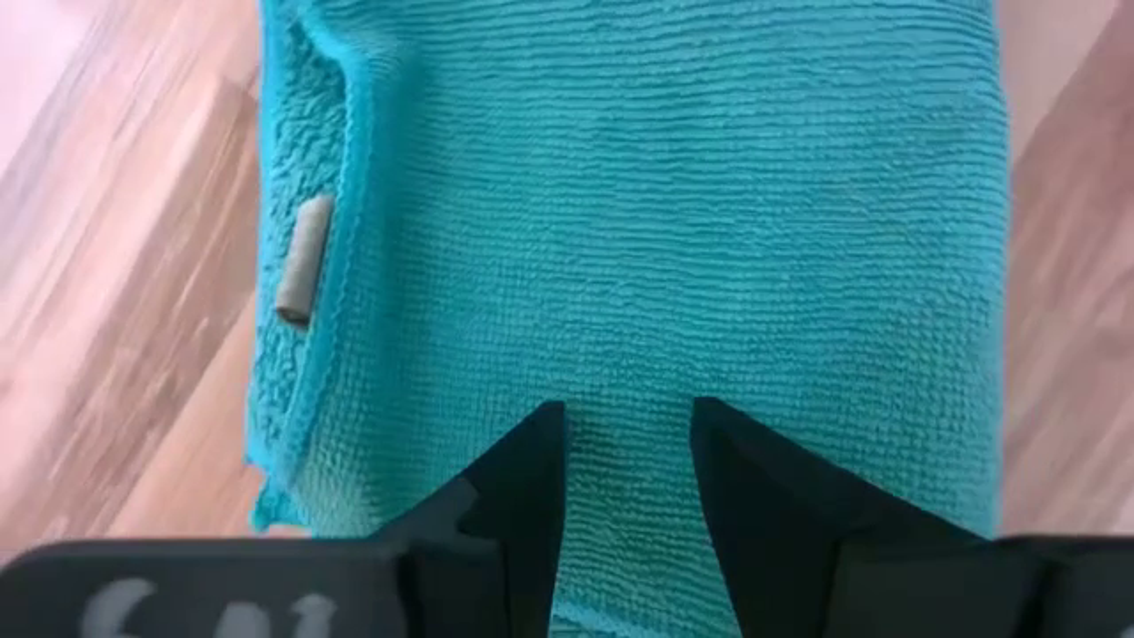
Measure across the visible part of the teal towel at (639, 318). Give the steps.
True span ≈ 14.7 cm
Edges: (257, 318), (1001, 318)
Apparent span = 1001 − 257 = 744 px
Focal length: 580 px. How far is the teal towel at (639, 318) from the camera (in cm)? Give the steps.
Distance = focal length × true span ÷ apparent span = 580 × 14.7 ÷ 744 = 11.5 cm
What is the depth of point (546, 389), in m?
0.118
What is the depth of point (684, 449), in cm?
11.1
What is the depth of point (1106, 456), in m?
0.104
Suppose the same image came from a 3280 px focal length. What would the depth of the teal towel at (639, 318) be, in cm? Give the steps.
Distance = focal length × true span ÷ apparent span = 3280 × 14.7 ÷ 744 = 64.8 cm
